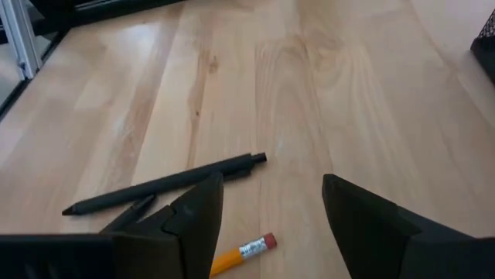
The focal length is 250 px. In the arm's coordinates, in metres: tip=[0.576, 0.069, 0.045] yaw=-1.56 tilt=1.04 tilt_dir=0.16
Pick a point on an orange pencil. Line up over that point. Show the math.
Orange pencil: pixel (260, 245)
Where the gripper would land: (285, 219)
Gap right in the picture: about -0.015 m
Gap up in the picture: about -0.014 m
Picture right, in the arm's axes = (cos(yaw), sin(yaw)) = (cos(-1.56), sin(-1.56)) = (0.011, -1.000)
Picture up, in the arm's axes = (-sin(yaw), cos(yaw)) = (1.000, 0.011)
Move = gap right * picture right + gap up * picture up = -0.015 * (0.011, -1.000) + (-0.014) * (1.000, 0.011) = (-0.014, 0.015) m
Target = tip + move = (0.576, 0.069) + (-0.014, 0.015) = (0.562, 0.084) m
Distance to move = sqrt((-0.014)^2 + 0.015^2) = 0.021 m
Lined up to begin with (within 0.02 m)? 0.021 >= 0.02, so no
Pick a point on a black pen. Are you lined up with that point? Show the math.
Black pen: pixel (236, 167)
Where the gripper would land: (285, 219)
Gap right in the picture: about -0.028 m
Gap up in the picture: about 0.034 m
Picture right, in the arm's axes = (cos(yaw), sin(yaw)) = (cos(-1.56), sin(-1.56)) = (0.011, -1.000)
Picture up, in the arm's axes = (-sin(yaw), cos(yaw)) = (1.000, 0.011)
Move = gap right * picture right + gap up * picture up = -0.028 * (0.011, -1.000) + 0.034 * (1.000, 0.011) = (0.034, 0.028) m
Target = tip + move = (0.576, 0.069) + (0.034, 0.028) = (0.610, 0.097) m
Distance to move = sqrt(0.034^2 + 0.028^2) = 0.044 m
Lined up (within 0.02 m)? 0.044 >= 0.02, so no
